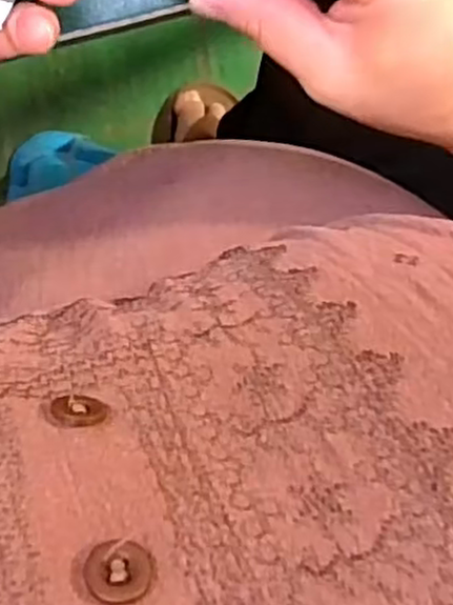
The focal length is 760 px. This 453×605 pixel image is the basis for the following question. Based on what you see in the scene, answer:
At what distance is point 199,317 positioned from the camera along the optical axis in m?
0.20

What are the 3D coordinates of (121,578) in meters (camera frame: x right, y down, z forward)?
(-0.020, 0.051, 0.150)

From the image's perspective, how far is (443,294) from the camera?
0.631ft

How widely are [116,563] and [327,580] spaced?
39 millimetres

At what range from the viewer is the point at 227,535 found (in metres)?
0.16

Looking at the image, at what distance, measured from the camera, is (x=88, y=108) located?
0.94 metres

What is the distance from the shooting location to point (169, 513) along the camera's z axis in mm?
158

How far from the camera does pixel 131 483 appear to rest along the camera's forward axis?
0.16 m

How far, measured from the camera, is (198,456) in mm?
168

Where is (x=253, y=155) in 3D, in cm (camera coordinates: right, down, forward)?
(1.1, -6.2, 31.8)

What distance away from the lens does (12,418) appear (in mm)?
170

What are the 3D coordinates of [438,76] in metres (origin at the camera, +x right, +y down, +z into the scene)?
(0.060, -0.066, 0.223)

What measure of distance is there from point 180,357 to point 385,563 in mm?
61

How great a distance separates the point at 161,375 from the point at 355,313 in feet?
0.16

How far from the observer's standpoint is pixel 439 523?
0.16 m

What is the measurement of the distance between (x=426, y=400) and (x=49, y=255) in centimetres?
16.5

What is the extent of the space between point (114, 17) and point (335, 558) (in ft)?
0.62
